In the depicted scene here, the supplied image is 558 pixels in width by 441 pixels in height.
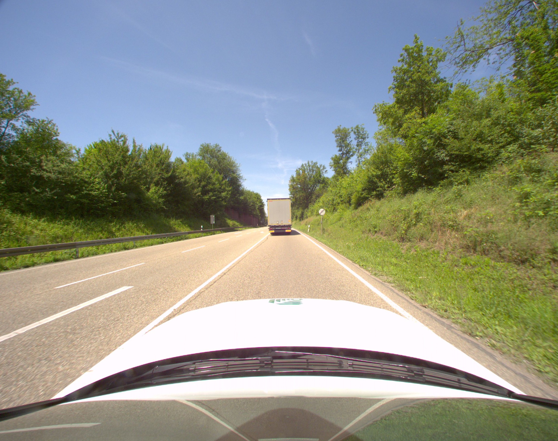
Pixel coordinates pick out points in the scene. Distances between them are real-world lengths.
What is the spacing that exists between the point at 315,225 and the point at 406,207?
21450mm

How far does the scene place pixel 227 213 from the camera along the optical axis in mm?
54012

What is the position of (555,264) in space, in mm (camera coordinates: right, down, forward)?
(5292, 873, 4060)

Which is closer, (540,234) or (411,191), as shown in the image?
(540,234)

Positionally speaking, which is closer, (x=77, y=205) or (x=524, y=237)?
(x=524, y=237)

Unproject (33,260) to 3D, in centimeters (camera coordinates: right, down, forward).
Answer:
(-1108, 180, 926)

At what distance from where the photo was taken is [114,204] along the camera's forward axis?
719 inches

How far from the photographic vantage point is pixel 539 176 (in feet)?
19.7

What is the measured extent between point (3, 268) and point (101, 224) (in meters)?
7.62

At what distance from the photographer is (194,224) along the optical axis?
30286 millimetres

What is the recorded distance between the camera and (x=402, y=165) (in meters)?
11.7

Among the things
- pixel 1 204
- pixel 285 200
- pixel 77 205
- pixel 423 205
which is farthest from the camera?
pixel 285 200

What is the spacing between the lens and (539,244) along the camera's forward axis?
4.38 m

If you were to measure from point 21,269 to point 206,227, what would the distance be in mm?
24022

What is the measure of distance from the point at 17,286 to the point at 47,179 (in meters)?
11.6

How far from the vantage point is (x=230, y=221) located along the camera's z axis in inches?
1909

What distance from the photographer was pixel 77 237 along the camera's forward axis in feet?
41.4

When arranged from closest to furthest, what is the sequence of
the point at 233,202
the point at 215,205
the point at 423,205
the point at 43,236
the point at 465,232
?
the point at 465,232 < the point at 423,205 < the point at 43,236 < the point at 215,205 < the point at 233,202

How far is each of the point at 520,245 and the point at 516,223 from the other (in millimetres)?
1008

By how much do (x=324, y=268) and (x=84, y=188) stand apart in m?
18.2

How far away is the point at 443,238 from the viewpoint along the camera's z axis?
21.7ft

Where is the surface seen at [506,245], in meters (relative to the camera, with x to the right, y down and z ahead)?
(5.11, 0.60, 4.78)

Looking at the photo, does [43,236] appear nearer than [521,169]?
No
